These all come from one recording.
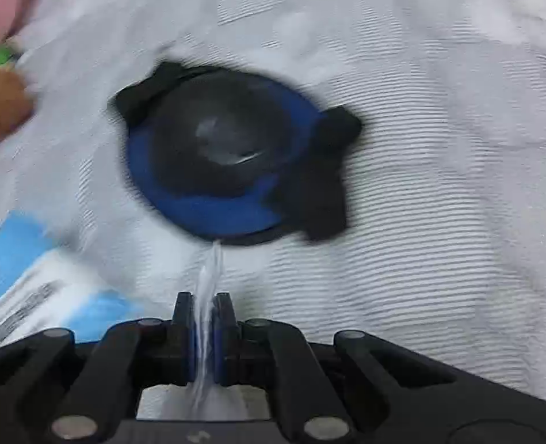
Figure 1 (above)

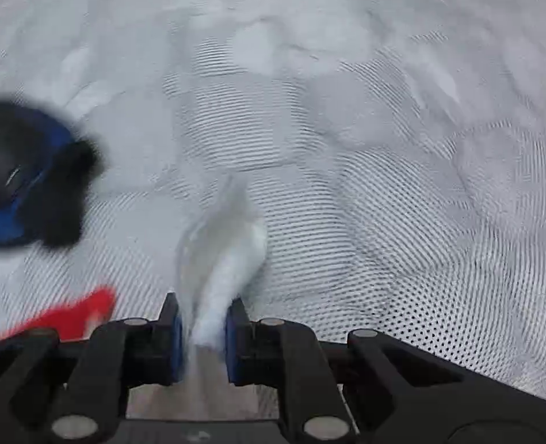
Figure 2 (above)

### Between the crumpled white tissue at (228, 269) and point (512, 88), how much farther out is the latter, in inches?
3.5 in

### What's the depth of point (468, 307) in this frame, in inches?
7.1 in

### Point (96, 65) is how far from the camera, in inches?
10.2 in

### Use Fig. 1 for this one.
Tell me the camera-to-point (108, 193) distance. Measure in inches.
9.4 in

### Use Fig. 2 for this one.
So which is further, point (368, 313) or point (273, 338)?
point (368, 313)

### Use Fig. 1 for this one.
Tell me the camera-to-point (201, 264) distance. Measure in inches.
7.8 in

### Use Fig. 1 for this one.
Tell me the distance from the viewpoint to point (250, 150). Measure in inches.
7.6 in

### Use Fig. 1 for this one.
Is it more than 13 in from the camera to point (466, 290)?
no

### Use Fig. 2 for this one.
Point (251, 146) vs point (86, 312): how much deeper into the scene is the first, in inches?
1.7 in

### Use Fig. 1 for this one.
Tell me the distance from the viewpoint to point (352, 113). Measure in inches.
7.3 in

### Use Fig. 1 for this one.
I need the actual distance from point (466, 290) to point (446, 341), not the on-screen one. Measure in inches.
0.9 in

